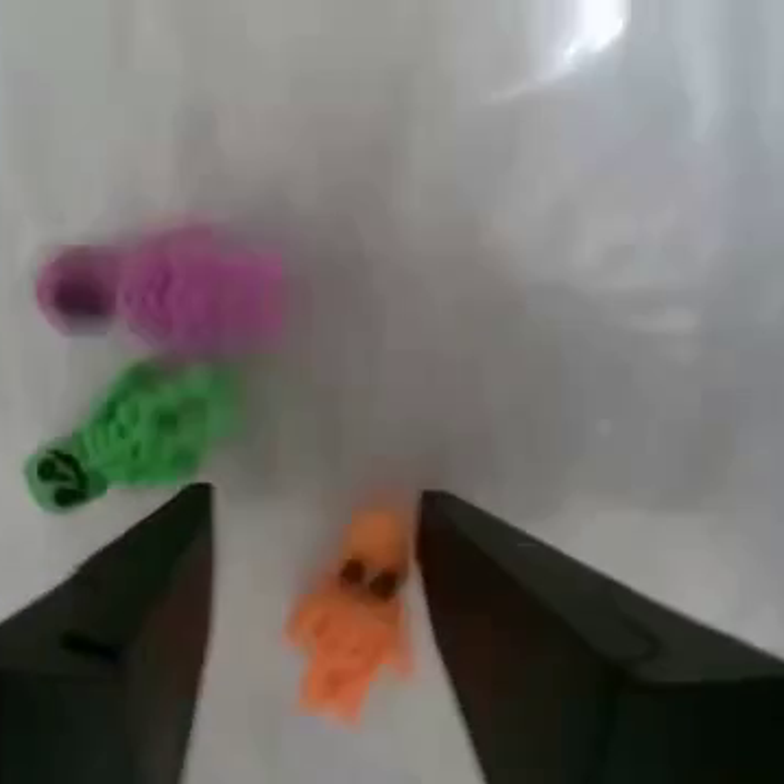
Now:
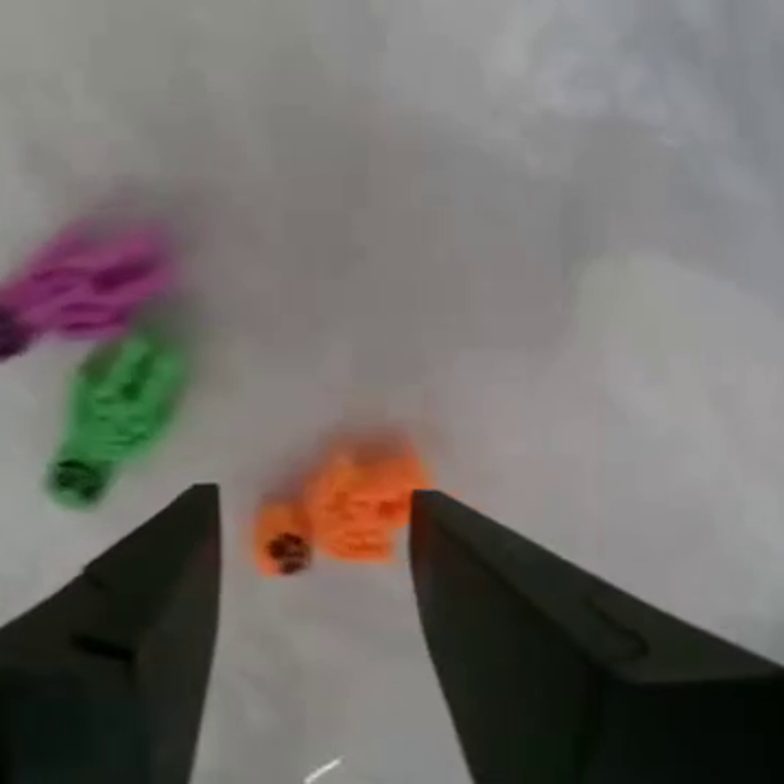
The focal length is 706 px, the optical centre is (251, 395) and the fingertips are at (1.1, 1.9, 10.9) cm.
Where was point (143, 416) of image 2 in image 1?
[163, 451]
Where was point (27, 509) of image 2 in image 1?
out of view
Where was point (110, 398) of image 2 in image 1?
[141, 415]
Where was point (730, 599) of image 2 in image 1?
out of view
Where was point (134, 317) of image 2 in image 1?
[207, 342]
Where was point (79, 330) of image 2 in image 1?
[148, 330]
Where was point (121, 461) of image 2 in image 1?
[114, 484]
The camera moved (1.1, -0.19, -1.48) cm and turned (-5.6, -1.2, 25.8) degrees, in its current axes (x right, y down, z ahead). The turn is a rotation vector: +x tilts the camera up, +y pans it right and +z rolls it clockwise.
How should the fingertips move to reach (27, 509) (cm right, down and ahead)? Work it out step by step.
Match in image 1: out of view, so can't triangulate
Depth by eye ≈ 13.7 cm
Right of the camera = (x - centre x) * depth / focal length = (27 - 251) * 13.7 / 706 = -4.3 cm
Down from the camera = (y - centre y) * depth / focal length = (509 - 395) * 13.7 / 706 = 2.2 cm
Offset = (right, down, depth) - fingertips = (-4.3, 2.2, 13.7) - (1.1, 1.9, 10.9) = (-5.4, 0.3, 2.8) cm
Between the fingers? no
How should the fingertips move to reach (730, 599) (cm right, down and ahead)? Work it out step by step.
Match in image 1: out of view, so can't triangulate
Depth by eye ≈ 13.9 cm
Right of the camera ≈ 9.6 cm
Down from the camera ≈ 4.1 cm
Offset = (right, down, depth) - fingertips = (9.6, 4.1, 13.9) - (1.1, 1.9, 10.9) = (8.5, 2.2, 3.0) cm
Between the fingers? no
